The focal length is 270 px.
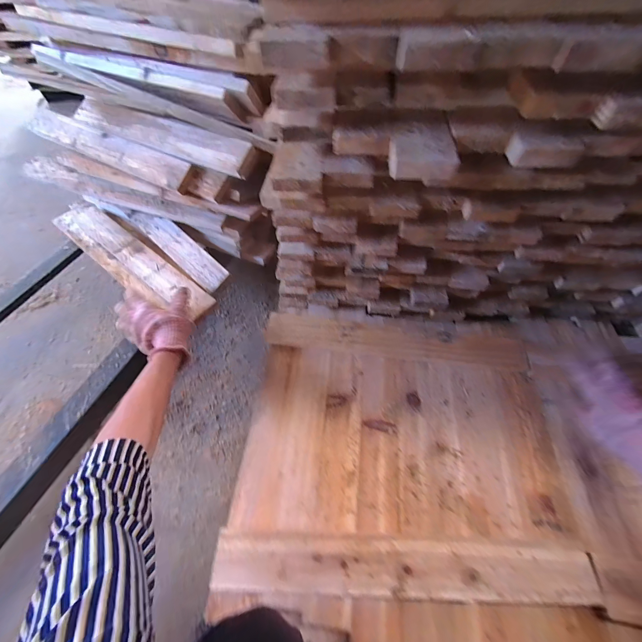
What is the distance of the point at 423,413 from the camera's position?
464 millimetres

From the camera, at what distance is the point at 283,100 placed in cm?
27.9

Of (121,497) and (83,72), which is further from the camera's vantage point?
(83,72)

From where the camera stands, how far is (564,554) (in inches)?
13.67

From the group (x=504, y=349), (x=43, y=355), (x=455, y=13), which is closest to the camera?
(x=455, y=13)

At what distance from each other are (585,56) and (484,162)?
102mm

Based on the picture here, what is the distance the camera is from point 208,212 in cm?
57.8

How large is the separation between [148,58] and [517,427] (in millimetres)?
931

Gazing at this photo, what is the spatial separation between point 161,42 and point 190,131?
5.13 inches

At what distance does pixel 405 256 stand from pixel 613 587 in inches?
19.41

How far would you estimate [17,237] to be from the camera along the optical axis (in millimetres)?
949

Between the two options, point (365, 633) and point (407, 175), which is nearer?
point (407, 175)

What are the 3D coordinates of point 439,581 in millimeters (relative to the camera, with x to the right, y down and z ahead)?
(148, 325, 338)

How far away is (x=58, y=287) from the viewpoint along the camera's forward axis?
2.868 feet

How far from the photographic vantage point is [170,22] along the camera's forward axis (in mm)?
497

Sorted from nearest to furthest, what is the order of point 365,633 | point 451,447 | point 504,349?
point 365,633 → point 451,447 → point 504,349

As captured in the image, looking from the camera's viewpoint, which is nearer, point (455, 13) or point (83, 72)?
point (455, 13)

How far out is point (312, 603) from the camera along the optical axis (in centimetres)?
34.1

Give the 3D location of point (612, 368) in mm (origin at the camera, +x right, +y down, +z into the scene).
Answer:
(417, 67, 388)

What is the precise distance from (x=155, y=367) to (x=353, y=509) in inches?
13.68

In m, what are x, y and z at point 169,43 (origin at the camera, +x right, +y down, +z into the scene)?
(-0.266, -0.486, 0.474)

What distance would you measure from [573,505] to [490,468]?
0.359 ft

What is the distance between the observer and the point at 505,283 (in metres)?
0.49
